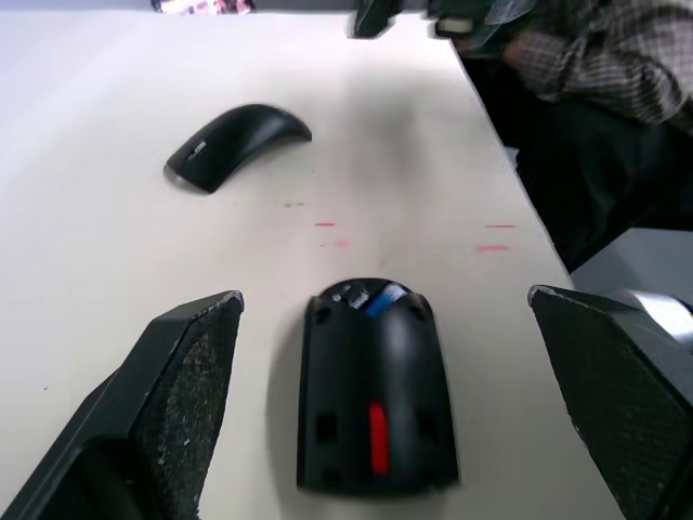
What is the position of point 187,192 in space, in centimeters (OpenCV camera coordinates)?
(-11.3, -4.8, 30.2)

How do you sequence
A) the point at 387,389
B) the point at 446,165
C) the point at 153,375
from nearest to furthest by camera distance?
the point at 153,375 < the point at 387,389 < the point at 446,165

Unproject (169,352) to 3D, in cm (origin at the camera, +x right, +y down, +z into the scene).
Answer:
(-2.8, 1.5, 6.7)

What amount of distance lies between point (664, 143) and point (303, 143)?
710 mm

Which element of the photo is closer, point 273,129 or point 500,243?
point 500,243

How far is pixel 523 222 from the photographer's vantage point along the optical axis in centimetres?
27.4

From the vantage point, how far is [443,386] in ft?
0.586

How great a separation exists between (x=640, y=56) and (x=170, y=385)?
0.854m

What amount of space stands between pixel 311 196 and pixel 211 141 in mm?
89

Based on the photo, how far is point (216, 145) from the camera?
31.2 cm

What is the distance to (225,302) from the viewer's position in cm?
9.2

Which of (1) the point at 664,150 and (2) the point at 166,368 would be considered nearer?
(2) the point at 166,368

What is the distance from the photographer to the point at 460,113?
385 millimetres

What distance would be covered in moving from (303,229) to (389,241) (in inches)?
2.15

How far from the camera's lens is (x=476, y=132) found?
35.8 cm

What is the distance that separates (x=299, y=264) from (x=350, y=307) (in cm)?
6.6

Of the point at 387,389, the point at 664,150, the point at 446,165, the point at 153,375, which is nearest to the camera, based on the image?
the point at 153,375

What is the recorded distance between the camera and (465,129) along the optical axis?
0.361 m

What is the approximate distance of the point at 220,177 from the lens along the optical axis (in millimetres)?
307

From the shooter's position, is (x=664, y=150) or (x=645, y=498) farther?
(x=664, y=150)

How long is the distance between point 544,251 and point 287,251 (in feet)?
0.505

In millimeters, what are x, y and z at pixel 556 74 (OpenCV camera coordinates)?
(371, -329, 747)

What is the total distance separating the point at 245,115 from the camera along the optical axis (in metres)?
0.331
